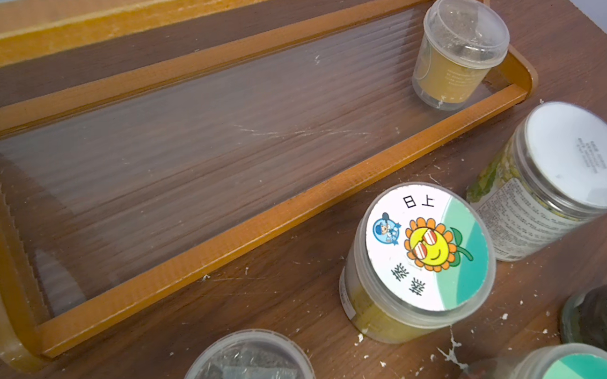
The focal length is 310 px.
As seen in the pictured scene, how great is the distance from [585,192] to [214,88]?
0.322 metres

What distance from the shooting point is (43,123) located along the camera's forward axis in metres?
0.302

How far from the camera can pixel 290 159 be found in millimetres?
301

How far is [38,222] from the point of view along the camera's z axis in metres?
0.260

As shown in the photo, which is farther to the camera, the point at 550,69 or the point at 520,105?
the point at 550,69

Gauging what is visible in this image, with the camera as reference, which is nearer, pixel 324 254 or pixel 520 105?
pixel 324 254

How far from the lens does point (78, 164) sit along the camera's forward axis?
0.286 meters

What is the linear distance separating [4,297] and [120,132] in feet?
0.474

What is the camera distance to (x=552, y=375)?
138 mm

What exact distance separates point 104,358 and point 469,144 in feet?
1.187

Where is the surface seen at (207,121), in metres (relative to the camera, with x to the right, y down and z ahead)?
(-0.084, -0.055, 0.315)

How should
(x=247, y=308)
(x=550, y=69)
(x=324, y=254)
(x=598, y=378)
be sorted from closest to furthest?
(x=598, y=378) → (x=247, y=308) → (x=324, y=254) → (x=550, y=69)

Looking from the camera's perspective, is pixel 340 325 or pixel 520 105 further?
pixel 520 105

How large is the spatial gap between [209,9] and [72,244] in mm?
194

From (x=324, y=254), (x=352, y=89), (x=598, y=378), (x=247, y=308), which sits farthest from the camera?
(x=352, y=89)

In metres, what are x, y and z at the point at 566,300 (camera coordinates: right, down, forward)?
(0.240, 0.093, 0.247)

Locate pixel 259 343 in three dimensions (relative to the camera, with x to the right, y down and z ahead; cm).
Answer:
(-2.2, 7.7, 16.4)

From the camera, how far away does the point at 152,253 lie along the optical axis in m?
0.252

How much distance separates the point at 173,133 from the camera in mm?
306

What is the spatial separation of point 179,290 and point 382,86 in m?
0.276

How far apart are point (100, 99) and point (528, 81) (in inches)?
17.08

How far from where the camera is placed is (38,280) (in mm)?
237

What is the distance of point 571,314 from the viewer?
0.746ft
